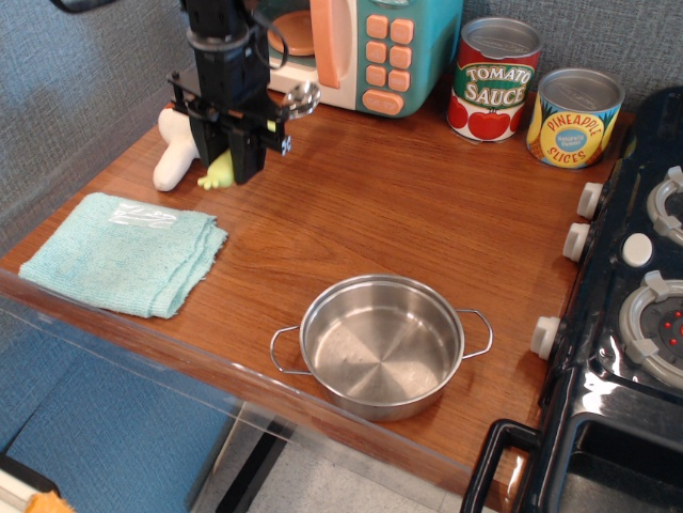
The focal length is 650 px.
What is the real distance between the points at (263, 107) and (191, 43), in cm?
6.2
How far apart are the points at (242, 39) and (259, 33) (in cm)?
2.5
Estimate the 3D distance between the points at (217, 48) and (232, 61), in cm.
1.7
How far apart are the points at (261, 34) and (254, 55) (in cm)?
1.4
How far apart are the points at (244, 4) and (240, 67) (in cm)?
4.5
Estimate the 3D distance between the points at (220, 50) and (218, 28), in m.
0.014
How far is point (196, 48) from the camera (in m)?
0.414
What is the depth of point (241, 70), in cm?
43.7
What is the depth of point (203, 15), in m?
0.405
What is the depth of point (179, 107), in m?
0.483
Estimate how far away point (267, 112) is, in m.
0.439
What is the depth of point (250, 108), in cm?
44.2
